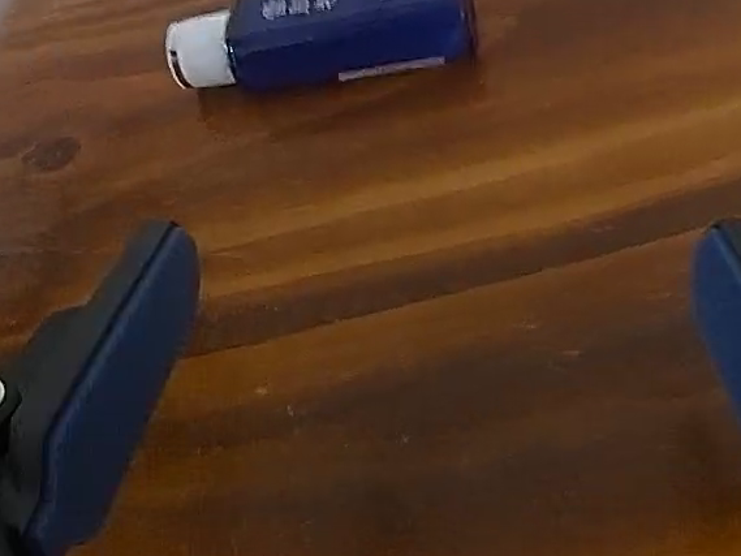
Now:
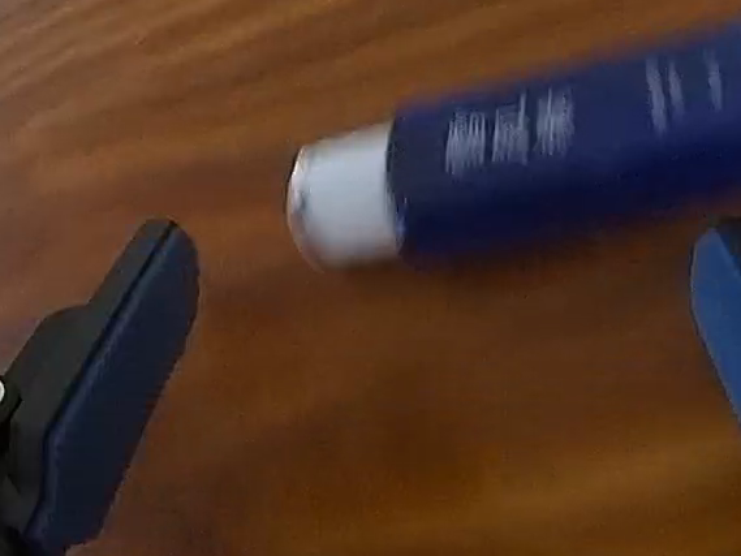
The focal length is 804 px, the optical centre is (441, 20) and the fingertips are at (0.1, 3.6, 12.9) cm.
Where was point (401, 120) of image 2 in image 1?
[239, 1]
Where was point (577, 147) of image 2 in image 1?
[336, 11]
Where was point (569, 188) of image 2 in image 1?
[331, 38]
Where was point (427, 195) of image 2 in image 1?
[252, 39]
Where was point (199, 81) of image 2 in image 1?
[118, 5]
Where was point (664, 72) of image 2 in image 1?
out of view
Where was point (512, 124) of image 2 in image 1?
[301, 0]
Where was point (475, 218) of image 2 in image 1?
[273, 53]
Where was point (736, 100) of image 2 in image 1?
out of view
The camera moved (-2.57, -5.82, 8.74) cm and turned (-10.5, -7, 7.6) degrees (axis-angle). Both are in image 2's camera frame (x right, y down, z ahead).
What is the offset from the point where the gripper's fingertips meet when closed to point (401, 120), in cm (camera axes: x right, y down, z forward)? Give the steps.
Same point in image 1: (239, 1)
Lens distortion: small
With the camera's turn undone = (239, 1) rotated by (10.5, 7, -7.6) degrees = (328, -126)
Shift in y = -126 − 120 = -246 px
Pixels from centre = -126 − 20 = -146 px
Depth = (focal length × move down − pixels from centre × move ahead) / shift = (804 × (-5.82) − (-146) × 8.74) / (-246) = (-4679.28 − (-1276.04)) / (-246) = -3403.24 / (-246) = 13.8 cm
Right of the camera = (x − centre x) × depth / focal length = (401 − 441) × 13.8 / 804 = -0.7 cm
Down from the camera = (y − centre y) × depth / focal length = (120 − 20) × 13.8 / 804 = 1.7 cm
Offset = (right, down, depth) − fingertips = (-0.7, 1.7, 13.8) − (0.1, 3.6, 12.9) = (-0.8, -1.9, 0.9) cm
Would closing now pinch that exact spot? maybe
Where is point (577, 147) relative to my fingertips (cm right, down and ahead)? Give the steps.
Same point in image 1: (336, 11)
Lens distortion: small
With the camera's turn undone = (336, 11) rotated by (10.5, 7, -7.6) degrees = (424, -130)
Shift in y = -130 − 147 = -277 px
Pixels from centre = -130 − 20 = -150 px
Depth = (focal length × move down − pixels from centre × move ahead) / shift = (804 × (-5.82) − (-150) × 8.74) / (-277) = (-4679.28 − (-1311)) / (-277) = -3368.28 / (-277) = 12.2 cm
Right of the camera = (x − centre x) × depth / focal length = (577 − 441) × 12.2 / 804 = 2.1 cm
Down from the camera = (y − centre y) × depth / focal length = (147 − 20) × 12.2 / 804 = 1.9 cm
Offset = (right, down, depth) − fingertips = (2.1, 1.9, 12.2) − (0.1, 3.6, 12.9) = (2.0, -1.7, -0.7) cm
Would closing now pinch that exact spot? no
